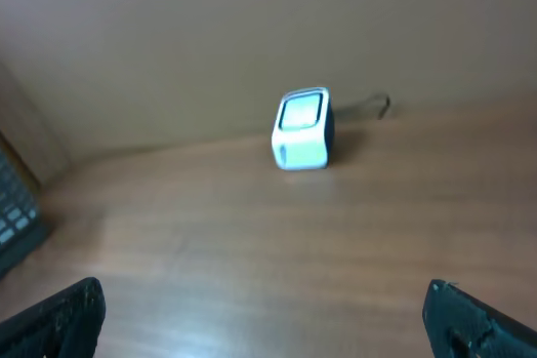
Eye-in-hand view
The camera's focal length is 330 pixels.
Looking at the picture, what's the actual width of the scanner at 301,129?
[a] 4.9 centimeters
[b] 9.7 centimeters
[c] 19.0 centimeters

[b] 9.7 centimeters

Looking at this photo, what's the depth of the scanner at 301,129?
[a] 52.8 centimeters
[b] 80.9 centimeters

[a] 52.8 centimeters

